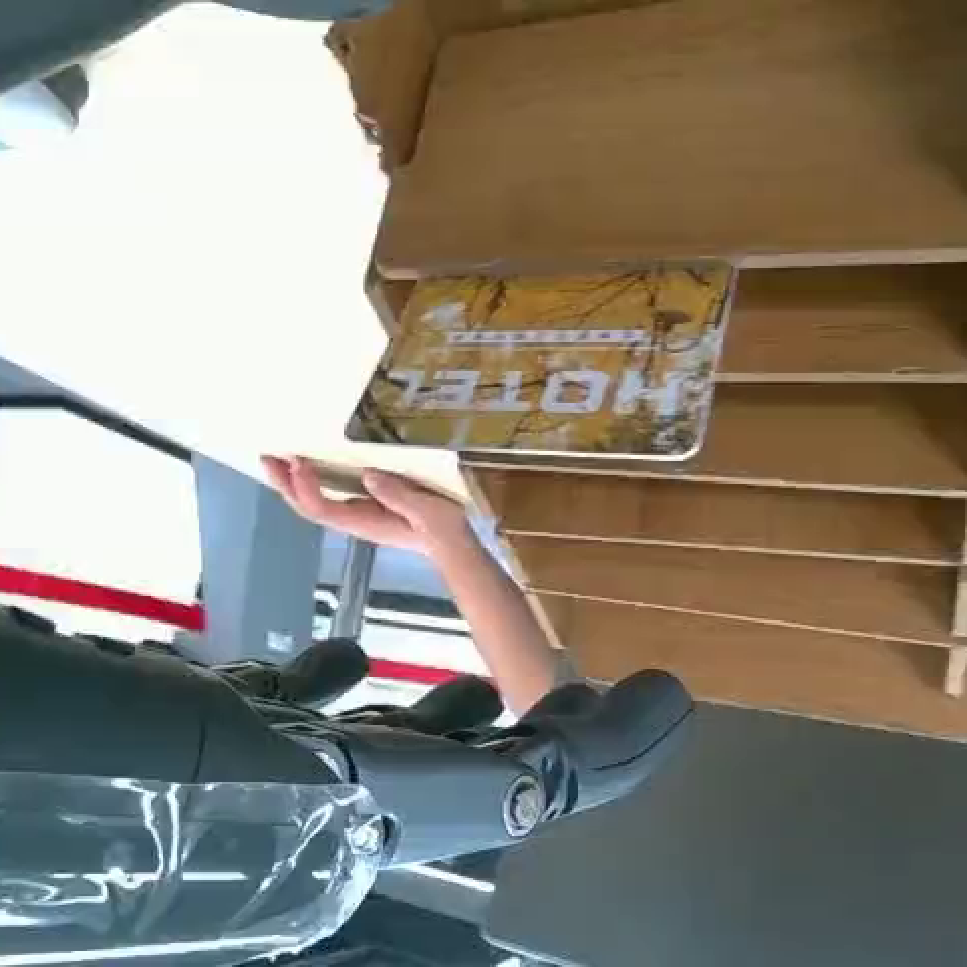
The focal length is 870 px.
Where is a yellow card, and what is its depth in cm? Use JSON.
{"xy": [540, 363], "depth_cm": 13.1}
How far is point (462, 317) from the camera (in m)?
0.143
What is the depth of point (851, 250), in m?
0.122
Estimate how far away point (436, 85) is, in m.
0.162
